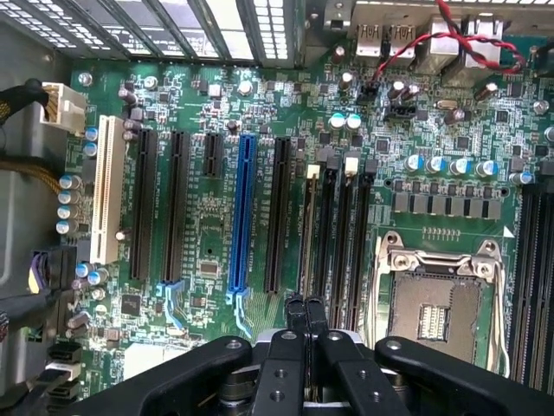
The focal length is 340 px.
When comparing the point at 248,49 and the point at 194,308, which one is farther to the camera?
the point at 194,308

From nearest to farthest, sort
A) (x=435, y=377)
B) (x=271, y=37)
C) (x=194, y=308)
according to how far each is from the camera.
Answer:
(x=435, y=377), (x=271, y=37), (x=194, y=308)

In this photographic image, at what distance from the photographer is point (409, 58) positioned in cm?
18.3

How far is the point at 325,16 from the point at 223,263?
0.483ft

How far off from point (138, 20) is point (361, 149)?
0.439ft

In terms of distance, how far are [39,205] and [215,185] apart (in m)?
0.10

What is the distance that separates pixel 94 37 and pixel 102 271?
134 millimetres

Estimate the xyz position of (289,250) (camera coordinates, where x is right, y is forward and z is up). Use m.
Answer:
(0.008, 0.203, -0.023)

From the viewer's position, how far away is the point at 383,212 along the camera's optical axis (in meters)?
0.20

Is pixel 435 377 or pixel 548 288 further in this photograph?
pixel 548 288

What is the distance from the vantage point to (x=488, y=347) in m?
0.20

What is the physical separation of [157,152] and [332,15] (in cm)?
12.5

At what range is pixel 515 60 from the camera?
0.623ft

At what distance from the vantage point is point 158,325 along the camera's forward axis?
0.21 meters

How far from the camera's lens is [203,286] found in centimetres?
20.7

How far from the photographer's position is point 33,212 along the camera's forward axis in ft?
0.64

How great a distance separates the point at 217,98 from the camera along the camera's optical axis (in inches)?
8.05

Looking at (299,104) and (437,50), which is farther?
(299,104)

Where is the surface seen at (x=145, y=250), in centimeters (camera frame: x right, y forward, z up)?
(-7.8, 20.4, -2.3)

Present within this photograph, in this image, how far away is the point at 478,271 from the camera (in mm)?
189

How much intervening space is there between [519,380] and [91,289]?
26.1cm

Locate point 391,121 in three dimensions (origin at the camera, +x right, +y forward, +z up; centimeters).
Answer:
(6.7, 19.8, 5.3)

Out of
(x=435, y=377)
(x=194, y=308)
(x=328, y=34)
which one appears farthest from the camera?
(x=194, y=308)
